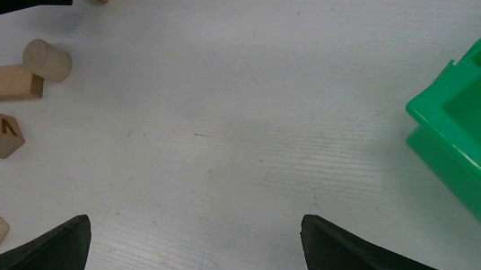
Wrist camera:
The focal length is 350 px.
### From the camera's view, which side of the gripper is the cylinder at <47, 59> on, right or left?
Left.

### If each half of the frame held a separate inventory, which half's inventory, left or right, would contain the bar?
Left.

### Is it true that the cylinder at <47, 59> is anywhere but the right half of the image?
Yes.

